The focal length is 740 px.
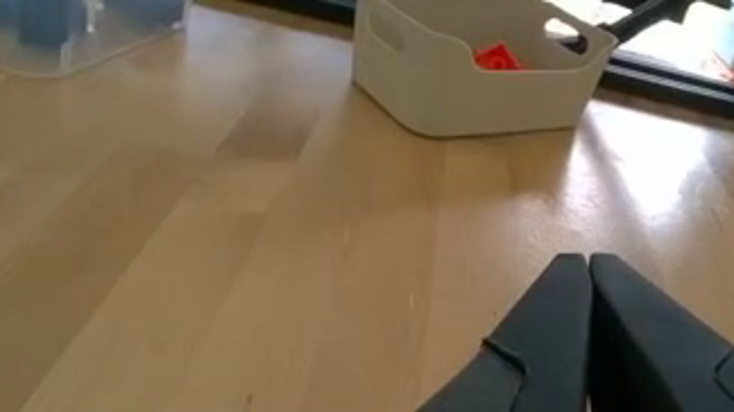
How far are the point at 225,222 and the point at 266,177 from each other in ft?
0.189

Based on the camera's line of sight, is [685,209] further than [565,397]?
Yes

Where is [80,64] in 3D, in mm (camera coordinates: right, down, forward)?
(-194, -99, 547)

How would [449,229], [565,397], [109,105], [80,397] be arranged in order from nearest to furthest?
1. [565,397]
2. [80,397]
3. [449,229]
4. [109,105]

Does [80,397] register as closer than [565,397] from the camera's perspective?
No

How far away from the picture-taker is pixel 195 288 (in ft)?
1.229

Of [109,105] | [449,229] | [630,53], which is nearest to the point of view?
[449,229]

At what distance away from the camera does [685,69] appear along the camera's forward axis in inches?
31.01

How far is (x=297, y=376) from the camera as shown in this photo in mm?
332

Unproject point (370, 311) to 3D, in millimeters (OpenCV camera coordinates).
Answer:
(4, 52, 378)

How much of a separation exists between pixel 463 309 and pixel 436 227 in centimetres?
7.8

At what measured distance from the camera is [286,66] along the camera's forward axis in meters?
0.641

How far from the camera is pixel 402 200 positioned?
48.0 centimetres

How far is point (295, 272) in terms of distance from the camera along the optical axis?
1.301ft

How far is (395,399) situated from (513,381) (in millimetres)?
272

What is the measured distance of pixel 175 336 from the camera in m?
0.345

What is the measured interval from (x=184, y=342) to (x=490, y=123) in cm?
31.9

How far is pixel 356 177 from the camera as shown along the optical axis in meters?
0.494

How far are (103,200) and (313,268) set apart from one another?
0.120 metres

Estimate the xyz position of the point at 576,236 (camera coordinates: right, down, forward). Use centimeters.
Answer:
(13.9, 2.1, 47.4)

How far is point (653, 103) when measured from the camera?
746mm

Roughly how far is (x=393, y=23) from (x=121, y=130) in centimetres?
20.1

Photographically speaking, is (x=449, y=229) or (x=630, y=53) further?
(x=630, y=53)
